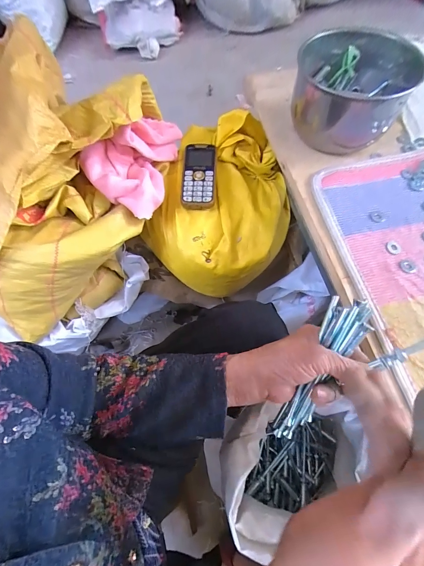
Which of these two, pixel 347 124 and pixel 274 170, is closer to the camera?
pixel 347 124

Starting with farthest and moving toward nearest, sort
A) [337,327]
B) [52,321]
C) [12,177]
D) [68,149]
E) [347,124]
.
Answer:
1. [52,321]
2. [347,124]
3. [68,149]
4. [12,177]
5. [337,327]

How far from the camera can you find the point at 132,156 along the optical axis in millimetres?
488

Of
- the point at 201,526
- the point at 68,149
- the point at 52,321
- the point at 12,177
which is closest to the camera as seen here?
the point at 12,177

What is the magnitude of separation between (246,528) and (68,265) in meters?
0.457

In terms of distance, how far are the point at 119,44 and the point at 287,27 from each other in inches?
52.99

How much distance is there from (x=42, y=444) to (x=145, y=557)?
0.203m

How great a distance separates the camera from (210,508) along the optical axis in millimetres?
588

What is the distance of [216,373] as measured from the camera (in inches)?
10.84

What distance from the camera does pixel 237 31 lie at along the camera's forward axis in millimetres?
1909

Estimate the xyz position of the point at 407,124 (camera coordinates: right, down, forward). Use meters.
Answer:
(0.329, -0.259, 0.502)

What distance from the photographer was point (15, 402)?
0.632ft

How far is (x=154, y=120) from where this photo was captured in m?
0.520

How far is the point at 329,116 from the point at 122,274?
0.443 metres

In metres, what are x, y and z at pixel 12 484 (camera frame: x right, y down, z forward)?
(-0.140, 0.142, 0.170)

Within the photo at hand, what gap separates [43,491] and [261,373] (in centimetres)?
20.1

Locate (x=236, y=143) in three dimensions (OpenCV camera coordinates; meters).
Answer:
(0.044, -0.248, 0.540)

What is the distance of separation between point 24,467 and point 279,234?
1.543 feet

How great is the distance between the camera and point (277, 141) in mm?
490

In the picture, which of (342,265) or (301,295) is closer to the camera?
(342,265)

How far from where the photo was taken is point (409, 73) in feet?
1.462

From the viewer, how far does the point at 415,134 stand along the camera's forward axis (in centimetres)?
49.1

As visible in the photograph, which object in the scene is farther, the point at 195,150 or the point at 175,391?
the point at 195,150
